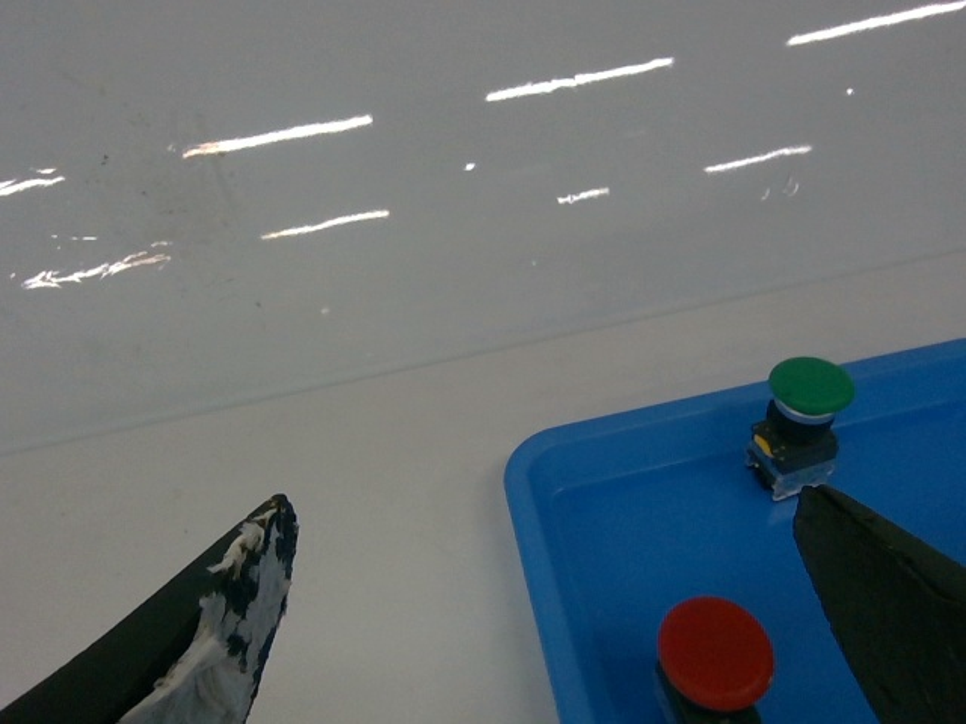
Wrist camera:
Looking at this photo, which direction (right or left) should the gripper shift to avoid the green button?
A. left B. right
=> A. left
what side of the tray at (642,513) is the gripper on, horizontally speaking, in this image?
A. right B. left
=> B. left
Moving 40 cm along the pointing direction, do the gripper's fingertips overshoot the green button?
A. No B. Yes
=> B. Yes
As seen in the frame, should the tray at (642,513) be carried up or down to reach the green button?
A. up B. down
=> A. up
